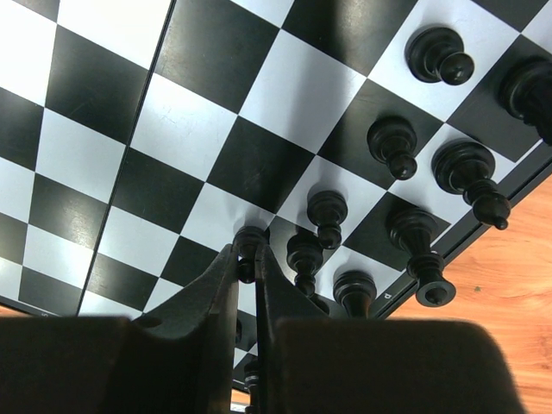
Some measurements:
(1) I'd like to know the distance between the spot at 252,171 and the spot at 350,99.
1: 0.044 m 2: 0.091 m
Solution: 1: 0.044 m
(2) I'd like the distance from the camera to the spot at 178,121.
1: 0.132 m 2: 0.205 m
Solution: 1: 0.132 m
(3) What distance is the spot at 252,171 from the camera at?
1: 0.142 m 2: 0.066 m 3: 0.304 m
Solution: 1: 0.142 m
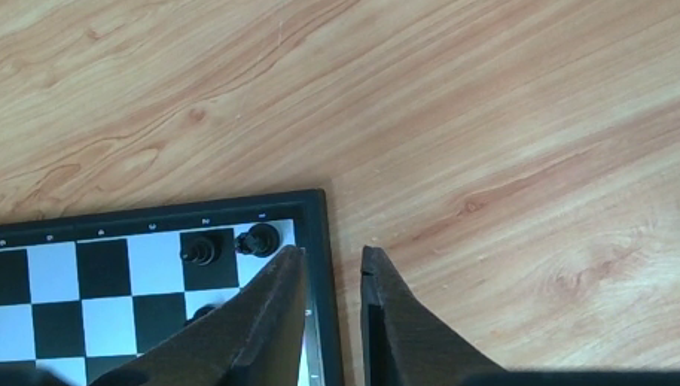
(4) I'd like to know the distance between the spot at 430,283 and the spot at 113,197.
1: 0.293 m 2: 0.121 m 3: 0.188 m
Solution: 3: 0.188 m
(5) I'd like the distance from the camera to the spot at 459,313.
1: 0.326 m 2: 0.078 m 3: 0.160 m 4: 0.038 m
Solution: 1: 0.326 m
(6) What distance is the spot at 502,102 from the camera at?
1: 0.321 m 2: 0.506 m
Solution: 1: 0.321 m
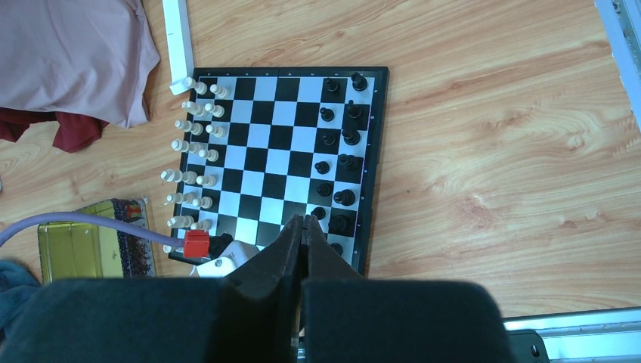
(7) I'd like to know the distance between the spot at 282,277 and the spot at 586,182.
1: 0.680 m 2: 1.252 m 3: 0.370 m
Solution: 3: 0.370 m
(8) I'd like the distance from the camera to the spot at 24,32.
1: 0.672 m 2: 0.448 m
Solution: 2: 0.448 m
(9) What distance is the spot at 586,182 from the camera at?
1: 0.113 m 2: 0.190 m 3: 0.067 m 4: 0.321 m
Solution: 4: 0.321 m
